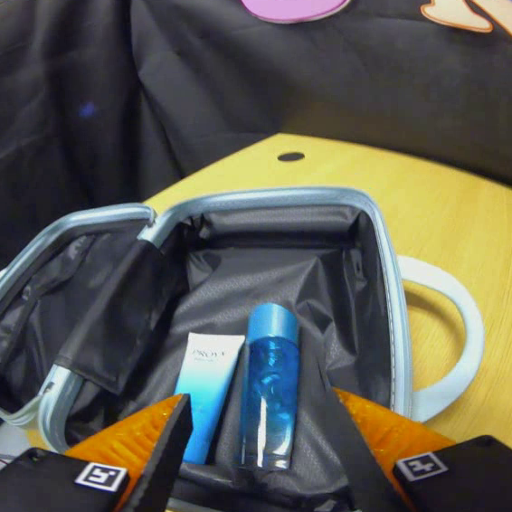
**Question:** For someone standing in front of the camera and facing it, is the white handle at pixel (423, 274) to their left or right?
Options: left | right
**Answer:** left

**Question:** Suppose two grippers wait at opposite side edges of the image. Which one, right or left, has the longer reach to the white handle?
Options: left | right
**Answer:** left

